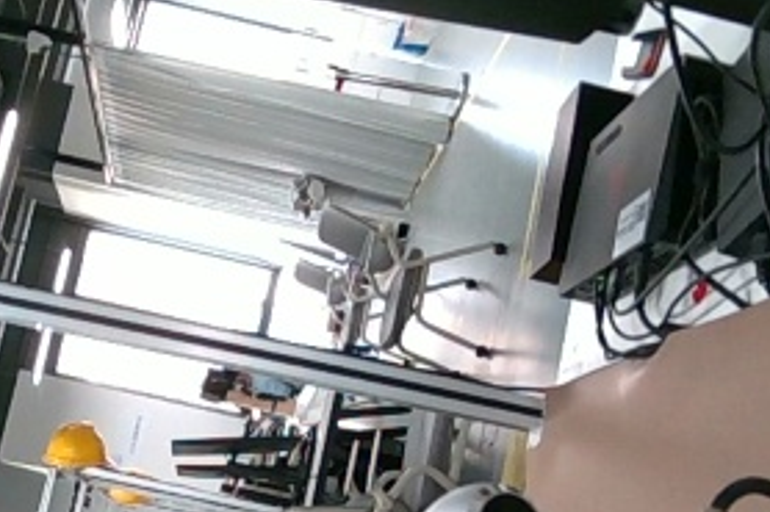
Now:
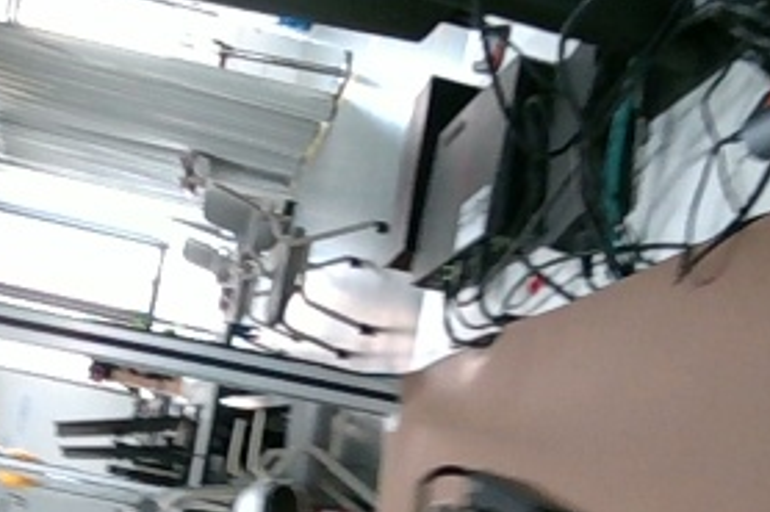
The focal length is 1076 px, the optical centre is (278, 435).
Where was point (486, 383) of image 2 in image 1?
[645, 395]
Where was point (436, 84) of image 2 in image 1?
[584, 91]
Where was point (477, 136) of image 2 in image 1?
[636, 141]
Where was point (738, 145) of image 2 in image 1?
out of view
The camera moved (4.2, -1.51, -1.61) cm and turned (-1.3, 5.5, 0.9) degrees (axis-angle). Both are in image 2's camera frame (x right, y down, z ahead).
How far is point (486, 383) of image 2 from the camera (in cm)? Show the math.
Match in image 1: (645, 395)
Lens distortion: small
Without the rotation = (645, 395) rotated by (1.3, -5.5, -0.9) degrees = (533, 367)
Shift in x = 533 − 486 = 47 px
Pixels from centre = 533 − 278 = 255 px
Depth = (focal length × move right − pixels from centre × move ahead) ÷ shift = (1076 × 4.2 − 255 × (-1.61)) ÷ 47 = (4519.2 − (-410.55)) ÷ 47 = 4929.75 ÷ 47 = 104.9 cm
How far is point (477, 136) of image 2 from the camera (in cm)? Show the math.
Match in image 1: (636, 141)
Lens distortion: small
Without the rotation = (636, 141) rotated by (1.3, -5.5, -0.9) degrees = (522, 118)
Shift in x = 522 − 477 = 45 px
Pixels from centre = 522 − 278 = 244 px
Depth = (focal length × move right − pixels from centre × move ahead) ÷ shift = (1076 × 4.2 − 244 × (-1.61)) ÷ 45 = (4519.2 − (-392.84)) ÷ 45 = 4912.04 ÷ 45 = 109.2 cm
